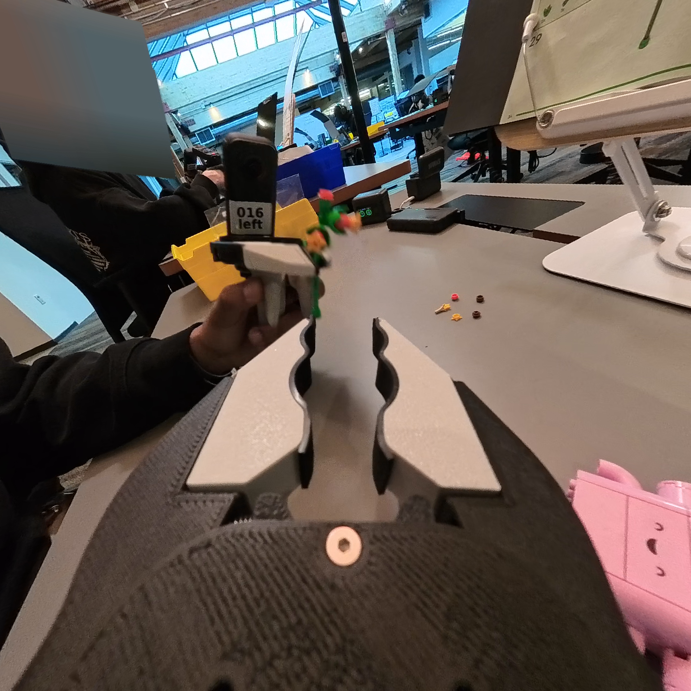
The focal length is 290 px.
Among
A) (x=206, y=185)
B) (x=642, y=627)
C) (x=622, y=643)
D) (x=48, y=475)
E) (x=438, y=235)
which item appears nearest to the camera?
(x=622, y=643)

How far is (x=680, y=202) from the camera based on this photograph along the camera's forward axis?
0.33m

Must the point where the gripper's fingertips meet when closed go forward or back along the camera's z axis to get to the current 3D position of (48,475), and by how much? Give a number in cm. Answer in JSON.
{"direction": "forward", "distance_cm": 15.5}

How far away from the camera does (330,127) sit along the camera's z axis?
4.04 m

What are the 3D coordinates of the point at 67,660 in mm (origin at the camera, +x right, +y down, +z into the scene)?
(-39, 45, 41)

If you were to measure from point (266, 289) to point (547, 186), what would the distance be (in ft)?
1.80

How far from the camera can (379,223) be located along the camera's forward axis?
645mm

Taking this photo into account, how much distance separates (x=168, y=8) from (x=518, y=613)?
22.856ft

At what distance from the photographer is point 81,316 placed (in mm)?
3835

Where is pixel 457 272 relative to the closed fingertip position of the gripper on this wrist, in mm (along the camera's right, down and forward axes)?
(143, -79, 218)

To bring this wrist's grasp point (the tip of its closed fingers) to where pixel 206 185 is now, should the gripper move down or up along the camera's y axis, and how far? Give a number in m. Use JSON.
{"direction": "up", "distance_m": 0.480}

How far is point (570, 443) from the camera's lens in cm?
17.1

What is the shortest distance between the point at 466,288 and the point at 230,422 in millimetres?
318

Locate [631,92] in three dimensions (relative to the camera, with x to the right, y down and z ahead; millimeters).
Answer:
(178, -158, 181)

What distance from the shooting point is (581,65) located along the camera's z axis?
0.20 m

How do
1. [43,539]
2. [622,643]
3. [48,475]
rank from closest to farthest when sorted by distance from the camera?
[622,643]
[43,539]
[48,475]

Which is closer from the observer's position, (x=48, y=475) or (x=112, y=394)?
(x=112, y=394)

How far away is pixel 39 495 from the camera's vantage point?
307 millimetres

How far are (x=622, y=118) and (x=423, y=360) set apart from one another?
0.23 meters

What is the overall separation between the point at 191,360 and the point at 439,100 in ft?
8.81

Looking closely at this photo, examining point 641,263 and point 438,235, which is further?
point 438,235

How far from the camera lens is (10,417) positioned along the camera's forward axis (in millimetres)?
281

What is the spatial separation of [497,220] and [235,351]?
438 mm

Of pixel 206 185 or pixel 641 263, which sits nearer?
pixel 641 263

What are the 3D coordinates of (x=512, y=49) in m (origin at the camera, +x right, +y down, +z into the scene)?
(0.144, -0.256, 0.250)

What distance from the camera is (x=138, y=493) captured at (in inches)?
2.41

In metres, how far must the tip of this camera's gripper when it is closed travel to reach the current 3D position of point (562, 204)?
0.46
